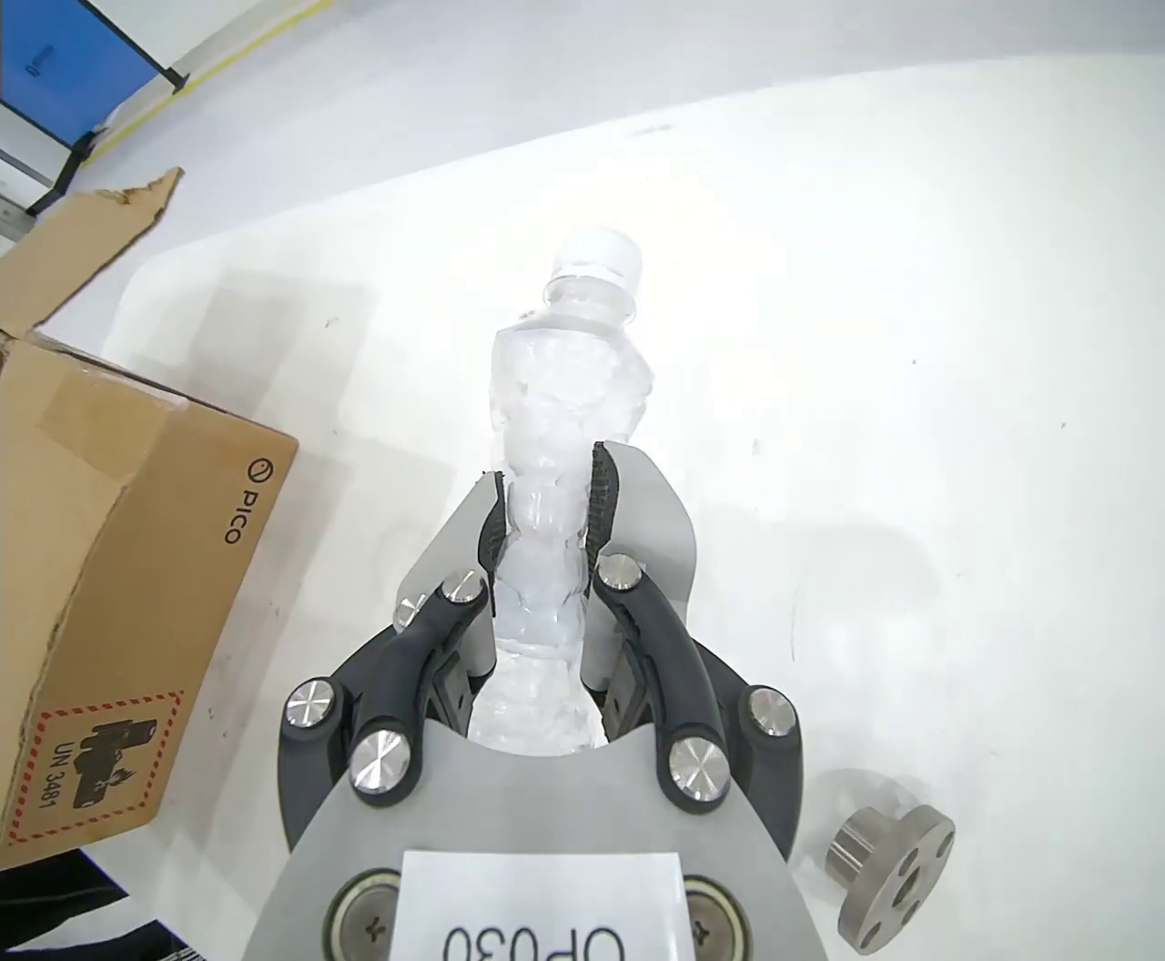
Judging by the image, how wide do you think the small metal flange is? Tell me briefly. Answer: Roughly 37 mm.
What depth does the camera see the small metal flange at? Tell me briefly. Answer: 128 mm or so.
